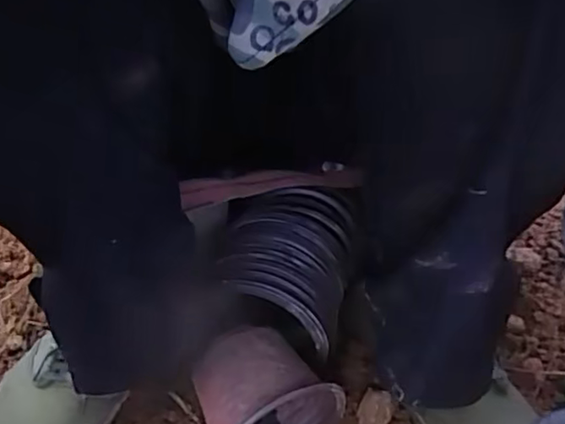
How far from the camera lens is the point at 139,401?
47.4 cm

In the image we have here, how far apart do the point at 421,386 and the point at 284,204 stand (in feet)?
0.65

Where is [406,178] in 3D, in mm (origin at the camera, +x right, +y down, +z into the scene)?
(64, -17, 324)

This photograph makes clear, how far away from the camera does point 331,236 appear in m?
0.49

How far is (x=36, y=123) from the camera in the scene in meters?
0.33

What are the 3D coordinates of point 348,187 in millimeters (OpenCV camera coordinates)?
(55, -21, 525)

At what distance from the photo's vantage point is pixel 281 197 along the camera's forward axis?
0.52 m

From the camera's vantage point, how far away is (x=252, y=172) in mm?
501

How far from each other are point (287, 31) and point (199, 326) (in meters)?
0.32

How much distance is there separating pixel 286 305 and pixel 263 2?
248mm

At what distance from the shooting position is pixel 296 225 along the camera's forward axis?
481 millimetres

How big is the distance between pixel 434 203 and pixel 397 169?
3.8 centimetres

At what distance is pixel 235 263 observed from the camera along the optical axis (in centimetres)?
45.1

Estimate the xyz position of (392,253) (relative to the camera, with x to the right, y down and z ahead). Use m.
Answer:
(0.063, 0.024, 0.359)

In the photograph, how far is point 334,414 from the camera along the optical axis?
1.497 ft

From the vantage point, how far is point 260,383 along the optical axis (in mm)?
399

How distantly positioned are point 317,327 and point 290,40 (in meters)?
0.25
